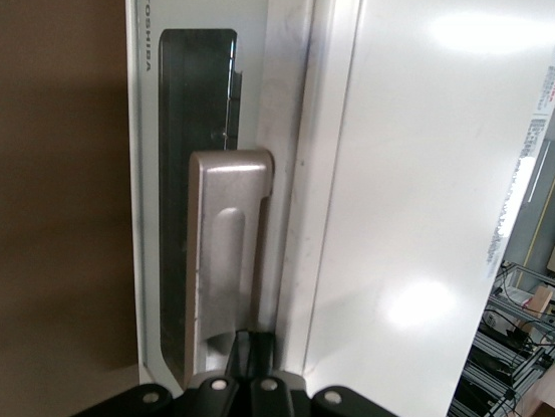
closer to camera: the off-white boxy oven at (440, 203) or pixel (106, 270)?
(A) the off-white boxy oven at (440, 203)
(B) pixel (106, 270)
A
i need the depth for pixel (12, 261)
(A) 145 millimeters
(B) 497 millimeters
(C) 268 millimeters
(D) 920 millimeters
C
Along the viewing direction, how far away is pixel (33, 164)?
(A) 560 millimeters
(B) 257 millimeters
B
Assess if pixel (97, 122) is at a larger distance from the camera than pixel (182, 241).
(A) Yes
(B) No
A
